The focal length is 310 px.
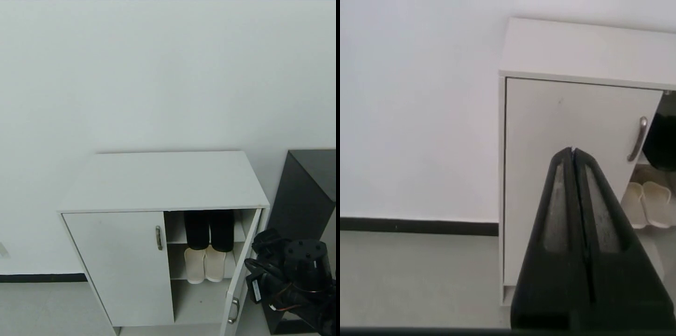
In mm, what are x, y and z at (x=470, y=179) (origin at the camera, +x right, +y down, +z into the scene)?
(-114, 37, 993)

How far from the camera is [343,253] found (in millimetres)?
1122

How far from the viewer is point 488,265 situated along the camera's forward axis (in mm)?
1087

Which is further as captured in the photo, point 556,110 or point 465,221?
point 465,221

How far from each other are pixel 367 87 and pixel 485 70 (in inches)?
11.85

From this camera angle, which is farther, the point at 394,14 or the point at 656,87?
the point at 394,14

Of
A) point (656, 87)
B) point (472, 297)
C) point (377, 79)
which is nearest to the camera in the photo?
point (656, 87)

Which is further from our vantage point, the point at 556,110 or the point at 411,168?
the point at 411,168

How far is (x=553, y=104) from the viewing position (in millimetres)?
480

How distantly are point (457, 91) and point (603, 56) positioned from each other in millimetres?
401

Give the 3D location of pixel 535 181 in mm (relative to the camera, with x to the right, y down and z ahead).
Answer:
(54, 26, 590)

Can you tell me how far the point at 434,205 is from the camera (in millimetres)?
1082

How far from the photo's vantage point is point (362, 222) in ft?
3.747

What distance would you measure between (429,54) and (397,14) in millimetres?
98

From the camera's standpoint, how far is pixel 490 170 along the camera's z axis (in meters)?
0.964

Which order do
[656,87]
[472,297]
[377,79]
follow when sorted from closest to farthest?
[656,87] < [377,79] < [472,297]

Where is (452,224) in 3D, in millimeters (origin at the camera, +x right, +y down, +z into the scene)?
(-197, 204, 1133)

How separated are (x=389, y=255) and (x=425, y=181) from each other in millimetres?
318

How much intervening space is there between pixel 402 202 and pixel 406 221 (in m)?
0.092

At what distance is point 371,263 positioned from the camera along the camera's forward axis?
3.591 ft

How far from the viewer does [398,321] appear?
917 mm

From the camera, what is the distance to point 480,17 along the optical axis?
68.1 centimetres

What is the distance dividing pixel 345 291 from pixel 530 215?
2.414ft
